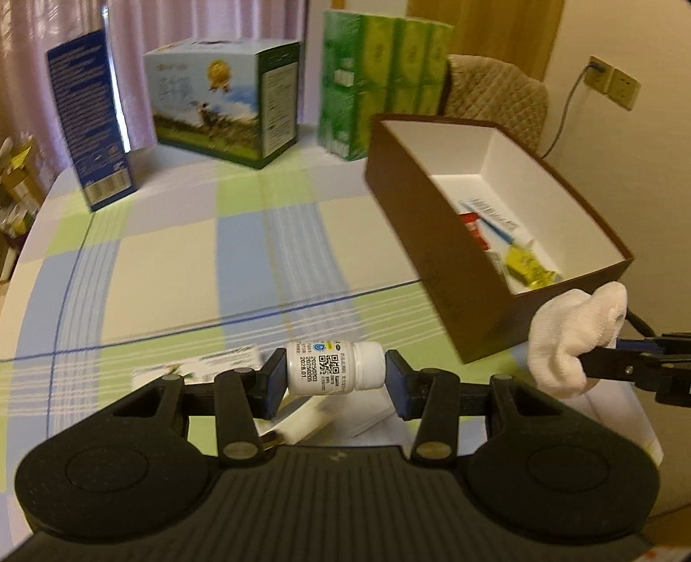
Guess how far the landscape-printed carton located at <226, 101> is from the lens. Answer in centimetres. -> approximately 43.7 cm
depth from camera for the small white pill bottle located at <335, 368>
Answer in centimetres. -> approximately 14.4 cm
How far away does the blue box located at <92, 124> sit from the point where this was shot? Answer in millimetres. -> approximately 327 mm
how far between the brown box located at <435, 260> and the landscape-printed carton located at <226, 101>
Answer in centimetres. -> approximately 39.2 cm
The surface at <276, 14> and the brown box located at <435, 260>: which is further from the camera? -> the surface at <276, 14>
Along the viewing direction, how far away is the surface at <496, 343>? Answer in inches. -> approximately 12.1 in
